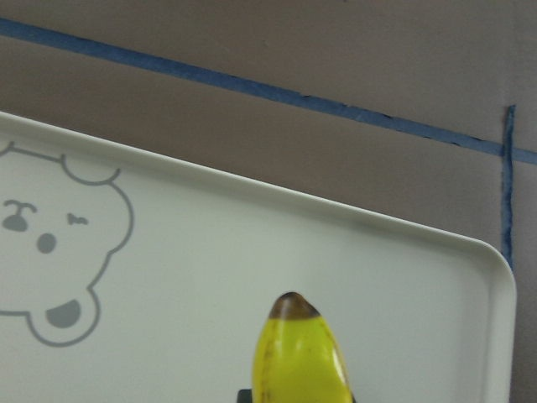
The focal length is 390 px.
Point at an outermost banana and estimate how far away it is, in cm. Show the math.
Position in the image: (299, 365)
Endpoints: (257, 347), (338, 347)
Apparent size = 338 − 257 = 81 px
Physical size ≈ 2.9 cm
Distance = focal length × physical size ÷ apparent size = 390 × 2.9 ÷ 81 = 14.0 cm
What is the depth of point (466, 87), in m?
0.28
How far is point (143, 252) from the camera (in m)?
0.21
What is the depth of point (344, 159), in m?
0.25
